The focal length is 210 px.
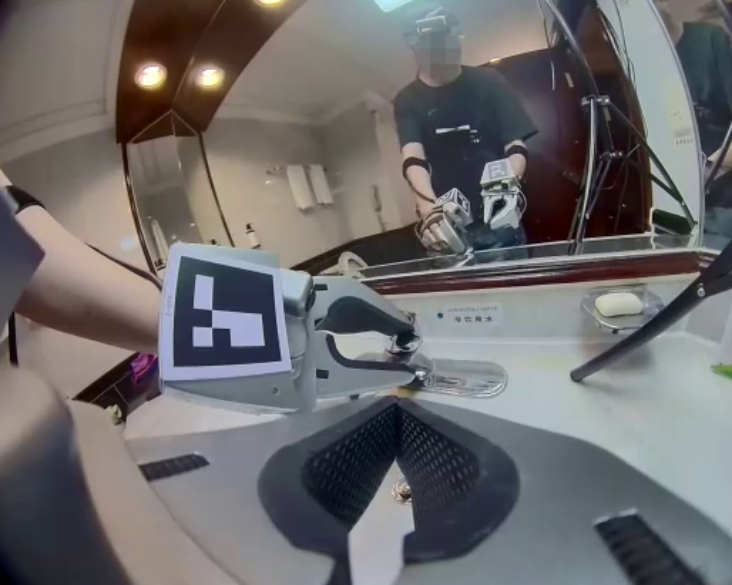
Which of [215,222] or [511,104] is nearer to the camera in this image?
[511,104]

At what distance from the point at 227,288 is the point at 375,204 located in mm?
1967

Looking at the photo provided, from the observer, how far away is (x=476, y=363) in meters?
0.288

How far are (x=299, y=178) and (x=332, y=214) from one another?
0.442 meters

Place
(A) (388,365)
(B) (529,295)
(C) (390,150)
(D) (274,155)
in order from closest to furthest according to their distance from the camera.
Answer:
1. (A) (388,365)
2. (B) (529,295)
3. (D) (274,155)
4. (C) (390,150)

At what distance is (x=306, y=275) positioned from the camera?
0.143 meters

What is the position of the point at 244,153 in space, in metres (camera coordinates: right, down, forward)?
(-0.916, -0.993, 1.322)

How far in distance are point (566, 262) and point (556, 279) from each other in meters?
0.027

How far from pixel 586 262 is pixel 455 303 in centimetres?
20.5

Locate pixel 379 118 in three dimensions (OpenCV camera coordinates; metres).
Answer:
(0.070, -1.515, 1.560)

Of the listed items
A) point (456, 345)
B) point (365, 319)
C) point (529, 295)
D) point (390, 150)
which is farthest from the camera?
point (390, 150)

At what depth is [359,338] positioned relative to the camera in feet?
1.604

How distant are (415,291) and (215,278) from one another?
0.995 ft

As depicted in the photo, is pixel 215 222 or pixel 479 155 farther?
pixel 215 222

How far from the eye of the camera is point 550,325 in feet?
0.814

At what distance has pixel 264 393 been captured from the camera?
97 mm

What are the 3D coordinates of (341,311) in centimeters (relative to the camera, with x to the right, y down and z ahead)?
(-2.2, 1.6, 19.1)

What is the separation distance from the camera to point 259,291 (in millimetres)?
115

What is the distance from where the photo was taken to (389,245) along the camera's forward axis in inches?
79.75

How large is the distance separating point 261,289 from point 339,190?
211.2 cm

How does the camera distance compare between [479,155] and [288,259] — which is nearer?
[479,155]

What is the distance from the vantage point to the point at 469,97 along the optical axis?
552mm

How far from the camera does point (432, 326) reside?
0.375 meters
